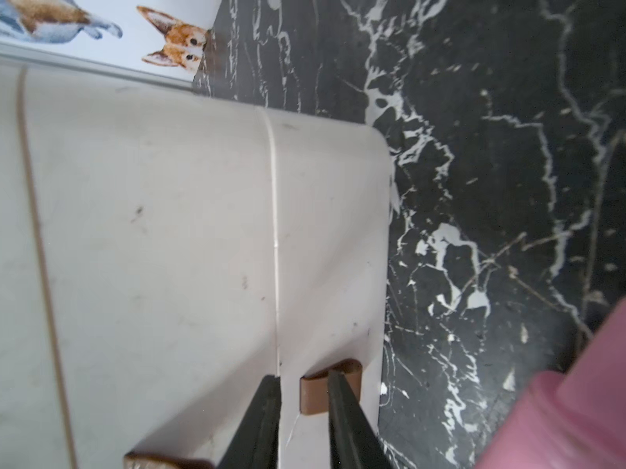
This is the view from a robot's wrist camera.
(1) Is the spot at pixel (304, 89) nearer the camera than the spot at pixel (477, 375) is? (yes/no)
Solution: No.
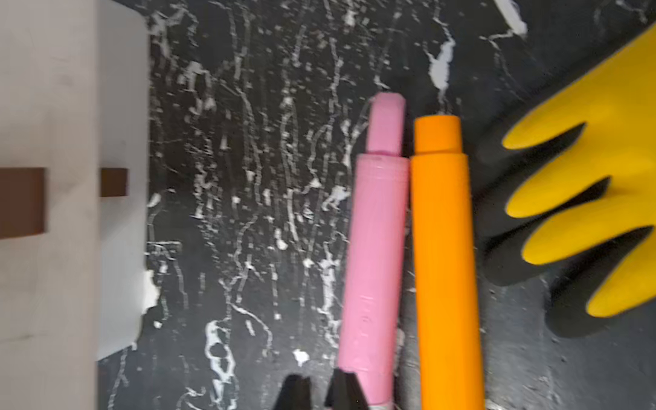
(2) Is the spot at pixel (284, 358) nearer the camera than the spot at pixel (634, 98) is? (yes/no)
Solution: No.
